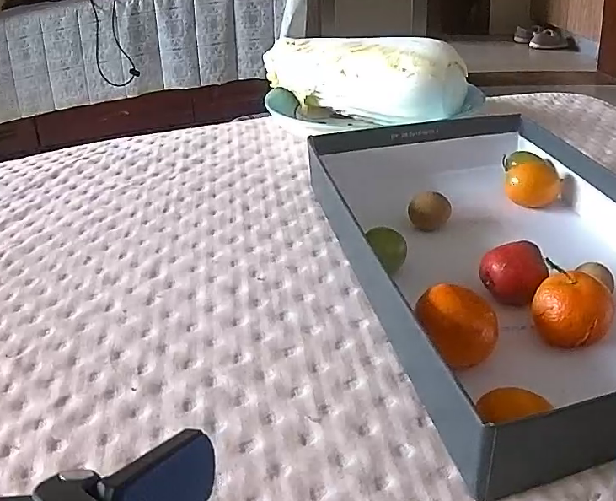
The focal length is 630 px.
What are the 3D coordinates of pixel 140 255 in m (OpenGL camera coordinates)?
(-0.111, -0.003, -0.404)

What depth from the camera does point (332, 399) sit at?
27.3cm

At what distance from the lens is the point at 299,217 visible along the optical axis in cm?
43.3

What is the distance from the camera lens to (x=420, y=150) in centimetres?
46.8

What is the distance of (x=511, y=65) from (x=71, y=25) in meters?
1.941

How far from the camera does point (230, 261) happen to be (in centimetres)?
39.0

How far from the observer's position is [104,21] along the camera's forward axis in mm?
1668

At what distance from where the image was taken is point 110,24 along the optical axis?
1.676 meters

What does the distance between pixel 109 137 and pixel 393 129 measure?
5.108 ft

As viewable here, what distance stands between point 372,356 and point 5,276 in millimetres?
261

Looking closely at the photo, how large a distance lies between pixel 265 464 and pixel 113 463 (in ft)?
0.220

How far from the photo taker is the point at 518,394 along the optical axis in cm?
22.5

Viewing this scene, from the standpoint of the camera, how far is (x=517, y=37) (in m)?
3.249

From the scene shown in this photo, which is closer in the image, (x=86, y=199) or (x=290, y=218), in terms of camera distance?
(x=290, y=218)

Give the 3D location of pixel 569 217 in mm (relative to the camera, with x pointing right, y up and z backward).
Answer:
(176, 24, -401)

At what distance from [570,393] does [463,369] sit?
0.162 ft

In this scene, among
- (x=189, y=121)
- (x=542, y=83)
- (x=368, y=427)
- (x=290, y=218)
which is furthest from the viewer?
(x=542, y=83)

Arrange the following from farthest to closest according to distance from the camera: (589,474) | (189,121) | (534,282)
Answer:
(189,121), (534,282), (589,474)

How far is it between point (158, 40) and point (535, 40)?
221.4cm

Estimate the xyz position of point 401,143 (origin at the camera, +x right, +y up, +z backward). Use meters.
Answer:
(0.069, 0.080, -0.465)

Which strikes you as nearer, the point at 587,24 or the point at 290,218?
the point at 290,218

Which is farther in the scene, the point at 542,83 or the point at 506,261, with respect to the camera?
the point at 542,83

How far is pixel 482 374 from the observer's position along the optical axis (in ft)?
0.892
